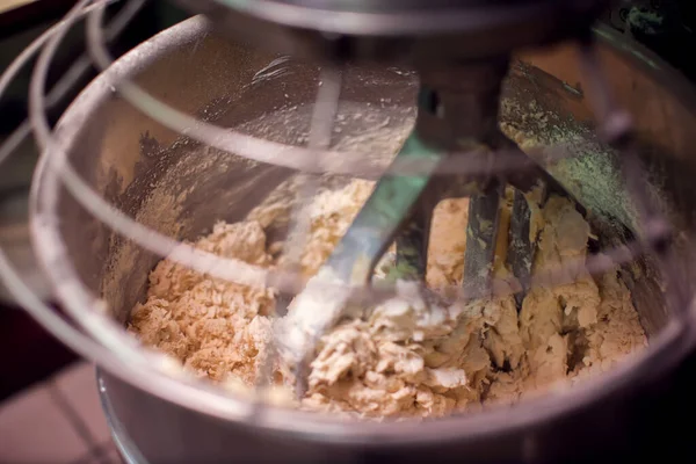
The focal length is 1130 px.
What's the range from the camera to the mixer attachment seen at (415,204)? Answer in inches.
Its depth is about 23.3 inches.
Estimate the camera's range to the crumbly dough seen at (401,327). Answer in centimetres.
I'd say 68.0 centimetres.
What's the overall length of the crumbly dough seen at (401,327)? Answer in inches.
Best guess, 12.6 inches.
